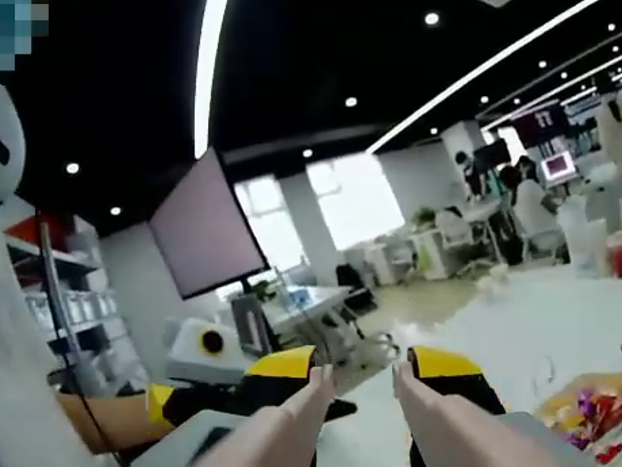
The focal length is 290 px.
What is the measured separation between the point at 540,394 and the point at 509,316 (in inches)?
15.28

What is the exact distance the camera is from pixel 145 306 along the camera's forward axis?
3.85m

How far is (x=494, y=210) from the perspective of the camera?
326.3cm

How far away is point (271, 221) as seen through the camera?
510.2 cm

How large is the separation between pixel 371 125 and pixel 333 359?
3.75m

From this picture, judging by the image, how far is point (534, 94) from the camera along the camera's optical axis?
13.603ft

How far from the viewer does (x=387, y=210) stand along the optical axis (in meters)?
5.76

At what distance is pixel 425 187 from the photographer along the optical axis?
5.97 m

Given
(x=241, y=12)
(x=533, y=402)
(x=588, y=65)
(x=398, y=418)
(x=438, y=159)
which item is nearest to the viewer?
(x=533, y=402)

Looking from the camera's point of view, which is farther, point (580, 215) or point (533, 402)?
point (580, 215)

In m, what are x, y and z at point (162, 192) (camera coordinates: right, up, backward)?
(-2.345, 0.581, -4.036)

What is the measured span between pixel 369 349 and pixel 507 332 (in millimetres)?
2279

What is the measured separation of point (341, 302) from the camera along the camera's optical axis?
2.38 m

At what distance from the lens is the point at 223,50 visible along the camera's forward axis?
2178mm

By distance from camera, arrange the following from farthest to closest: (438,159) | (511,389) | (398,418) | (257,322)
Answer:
(438,159)
(257,322)
(398,418)
(511,389)

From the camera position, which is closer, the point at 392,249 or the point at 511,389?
the point at 511,389

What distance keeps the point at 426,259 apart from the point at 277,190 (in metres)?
2.89

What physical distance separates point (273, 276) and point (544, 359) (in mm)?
4664

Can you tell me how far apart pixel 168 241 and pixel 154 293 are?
11.915 feet

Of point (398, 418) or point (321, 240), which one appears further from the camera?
point (321, 240)

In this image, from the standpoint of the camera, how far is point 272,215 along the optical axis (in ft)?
16.81

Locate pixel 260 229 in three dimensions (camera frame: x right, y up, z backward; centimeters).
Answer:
(-89.8, 6.4, -501.6)

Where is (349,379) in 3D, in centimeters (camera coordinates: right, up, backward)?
(29.0, -130.0, -229.7)
